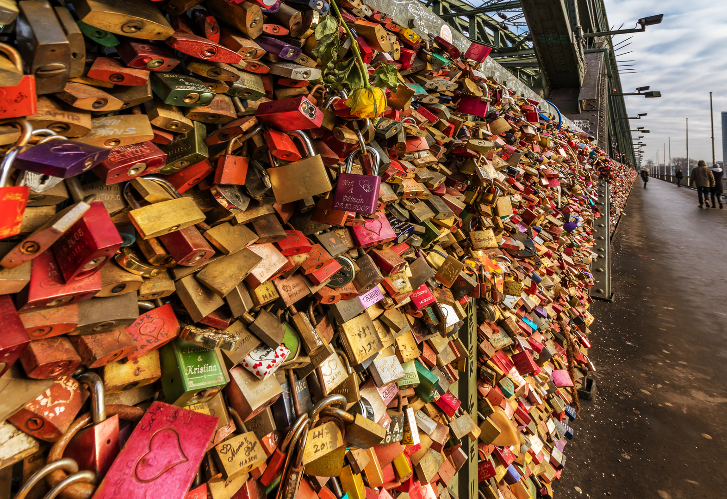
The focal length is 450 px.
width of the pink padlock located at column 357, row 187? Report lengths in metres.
0.037
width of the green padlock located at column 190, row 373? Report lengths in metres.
0.045
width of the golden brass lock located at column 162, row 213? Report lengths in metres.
0.048
